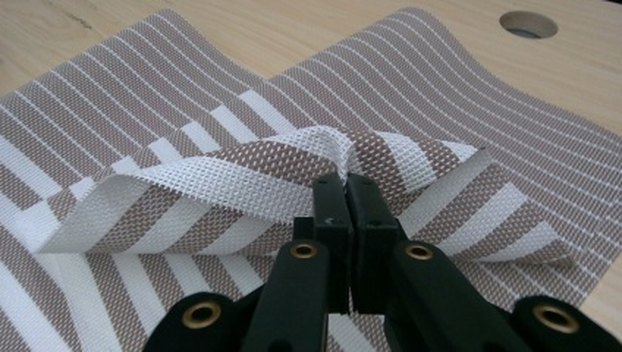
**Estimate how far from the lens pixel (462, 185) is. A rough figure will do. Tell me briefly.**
Somewhere near 5 inches.

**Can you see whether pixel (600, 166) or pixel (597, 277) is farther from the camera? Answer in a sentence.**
My answer is pixel (600, 166).

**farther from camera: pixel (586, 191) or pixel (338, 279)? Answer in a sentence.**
That would be pixel (586, 191).

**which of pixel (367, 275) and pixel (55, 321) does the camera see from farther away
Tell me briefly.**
Looks like pixel (55, 321).

